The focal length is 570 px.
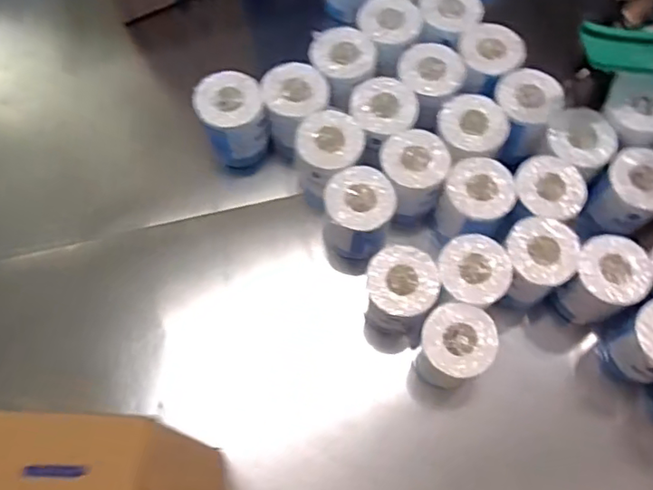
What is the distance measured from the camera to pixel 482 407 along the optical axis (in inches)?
30.67

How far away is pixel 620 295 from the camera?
29.49 inches

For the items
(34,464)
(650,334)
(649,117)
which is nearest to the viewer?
(34,464)

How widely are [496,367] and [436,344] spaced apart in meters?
0.131

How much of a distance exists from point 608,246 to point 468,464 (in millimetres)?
360

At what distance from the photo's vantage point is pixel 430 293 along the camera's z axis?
2.454ft

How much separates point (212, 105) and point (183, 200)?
0.370 meters

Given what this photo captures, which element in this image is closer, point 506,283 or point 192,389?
point 506,283

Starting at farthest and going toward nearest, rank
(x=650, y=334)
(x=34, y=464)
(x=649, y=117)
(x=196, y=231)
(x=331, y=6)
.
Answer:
(x=331, y=6)
(x=196, y=231)
(x=649, y=117)
(x=650, y=334)
(x=34, y=464)

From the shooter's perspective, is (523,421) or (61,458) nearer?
(61,458)

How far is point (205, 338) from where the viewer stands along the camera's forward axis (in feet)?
3.209

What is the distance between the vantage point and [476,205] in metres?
0.799

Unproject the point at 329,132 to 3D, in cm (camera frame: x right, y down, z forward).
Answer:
(0.5, -15.9, 84.7)

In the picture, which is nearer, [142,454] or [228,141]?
[142,454]

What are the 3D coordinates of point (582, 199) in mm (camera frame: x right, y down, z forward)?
(363, -61, 803)

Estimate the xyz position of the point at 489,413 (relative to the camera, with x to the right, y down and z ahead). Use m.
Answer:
(0.232, 0.240, 0.775)

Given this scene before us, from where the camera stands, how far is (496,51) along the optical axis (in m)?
0.912

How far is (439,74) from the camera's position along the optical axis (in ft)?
2.924

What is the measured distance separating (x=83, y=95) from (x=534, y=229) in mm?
786

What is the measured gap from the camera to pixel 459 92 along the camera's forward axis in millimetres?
891

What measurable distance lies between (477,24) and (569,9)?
11.55 inches

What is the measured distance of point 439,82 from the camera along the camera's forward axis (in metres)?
0.892

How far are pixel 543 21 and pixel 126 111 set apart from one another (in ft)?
2.703
